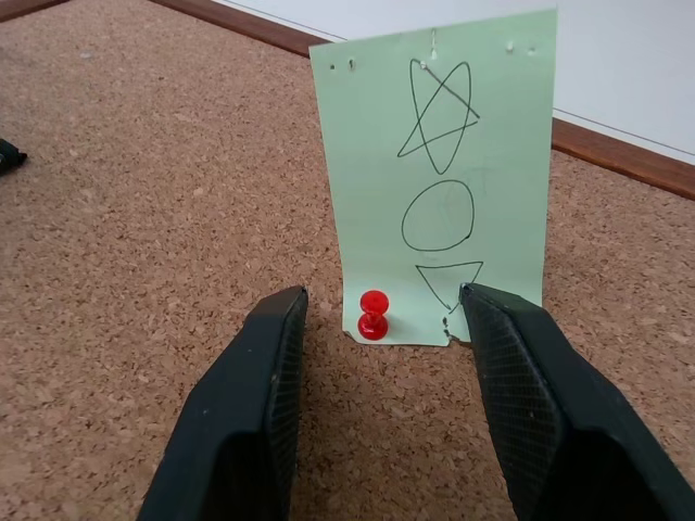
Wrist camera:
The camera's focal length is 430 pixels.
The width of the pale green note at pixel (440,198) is 50 millimeters.
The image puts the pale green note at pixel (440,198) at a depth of 99 millimeters.
